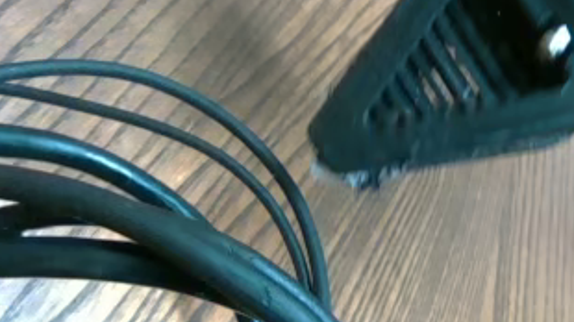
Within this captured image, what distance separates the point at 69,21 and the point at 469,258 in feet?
0.682

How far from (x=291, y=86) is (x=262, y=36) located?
0.025 meters

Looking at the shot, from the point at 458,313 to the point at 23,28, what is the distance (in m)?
0.210

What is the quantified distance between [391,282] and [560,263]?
0.541 feet

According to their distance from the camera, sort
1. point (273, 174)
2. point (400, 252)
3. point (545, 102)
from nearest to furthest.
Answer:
point (545, 102) < point (273, 174) < point (400, 252)

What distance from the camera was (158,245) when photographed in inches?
2.79

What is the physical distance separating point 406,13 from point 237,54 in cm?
12.7

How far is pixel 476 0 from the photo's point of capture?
0.473 ft

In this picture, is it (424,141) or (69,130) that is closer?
(424,141)

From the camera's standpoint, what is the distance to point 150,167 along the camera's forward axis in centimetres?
21.3

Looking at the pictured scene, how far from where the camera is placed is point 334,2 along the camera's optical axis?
32.5 centimetres

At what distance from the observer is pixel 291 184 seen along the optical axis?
0.817 feet

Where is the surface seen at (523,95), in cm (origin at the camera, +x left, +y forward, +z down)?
(-5.7, 14.2, -1.6)

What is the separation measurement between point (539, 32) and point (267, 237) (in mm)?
128

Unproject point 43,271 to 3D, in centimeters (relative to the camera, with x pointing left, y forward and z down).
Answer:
(2.7, 7.2, 1.3)

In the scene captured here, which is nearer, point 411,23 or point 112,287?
point 411,23

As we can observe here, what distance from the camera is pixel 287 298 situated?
0.070 metres

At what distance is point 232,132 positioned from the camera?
243mm

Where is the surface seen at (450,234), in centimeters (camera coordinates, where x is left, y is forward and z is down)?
(-8.4, 30.1, 3.7)

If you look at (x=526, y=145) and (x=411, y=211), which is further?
(x=411, y=211)

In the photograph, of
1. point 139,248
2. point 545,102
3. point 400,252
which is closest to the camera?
point 139,248

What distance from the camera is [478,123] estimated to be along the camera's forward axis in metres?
0.143

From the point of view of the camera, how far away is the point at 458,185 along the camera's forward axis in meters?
0.326
